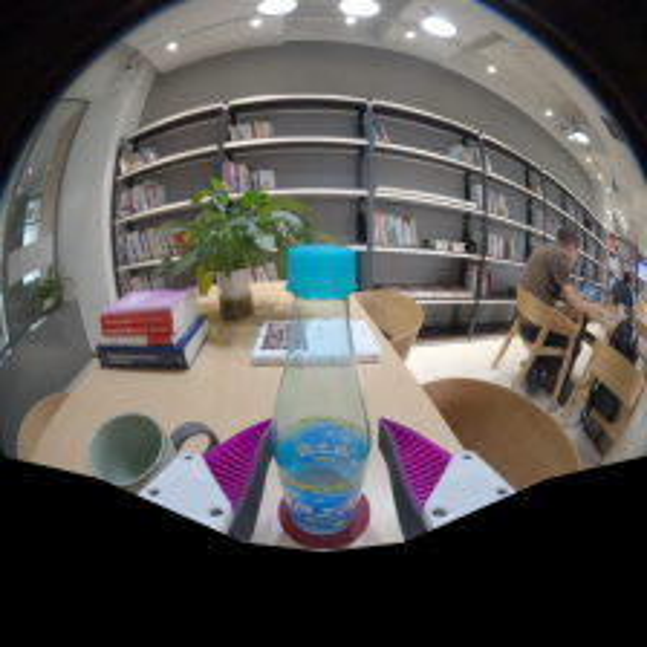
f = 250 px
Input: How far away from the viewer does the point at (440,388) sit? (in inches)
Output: 17.4 in
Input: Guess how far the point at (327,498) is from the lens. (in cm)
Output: 12.8 cm
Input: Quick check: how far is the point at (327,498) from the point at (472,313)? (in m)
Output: 2.370 m
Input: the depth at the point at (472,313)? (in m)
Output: 2.056 m
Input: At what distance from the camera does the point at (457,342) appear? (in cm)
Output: 220.4 cm
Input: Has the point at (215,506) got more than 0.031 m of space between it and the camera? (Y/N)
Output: Y
